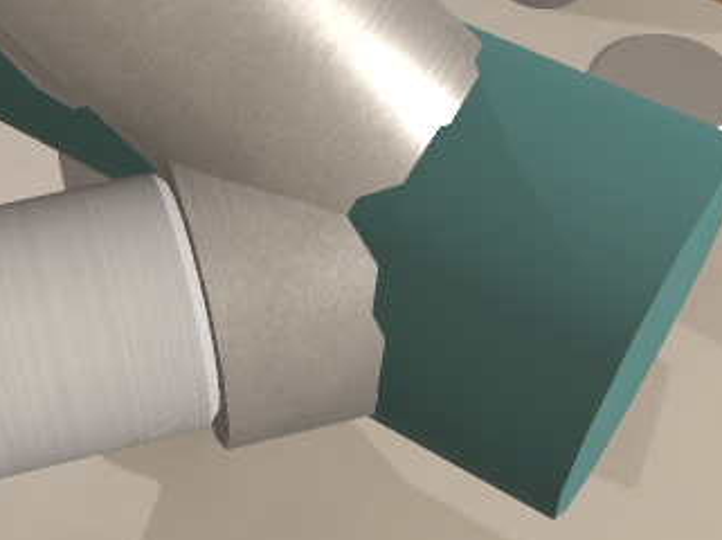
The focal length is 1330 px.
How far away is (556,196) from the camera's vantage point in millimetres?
296

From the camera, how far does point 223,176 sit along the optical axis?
306 mm

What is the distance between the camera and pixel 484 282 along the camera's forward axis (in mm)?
296

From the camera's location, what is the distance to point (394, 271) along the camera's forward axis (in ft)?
0.993

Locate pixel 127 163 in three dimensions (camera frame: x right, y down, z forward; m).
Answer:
(-0.086, -0.039, 0.486)

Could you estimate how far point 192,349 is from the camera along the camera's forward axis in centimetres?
30.2

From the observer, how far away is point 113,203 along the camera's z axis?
1.014ft

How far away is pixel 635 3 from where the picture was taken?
0.834 meters

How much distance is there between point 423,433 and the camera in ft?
1.071

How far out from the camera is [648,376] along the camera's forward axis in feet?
2.215
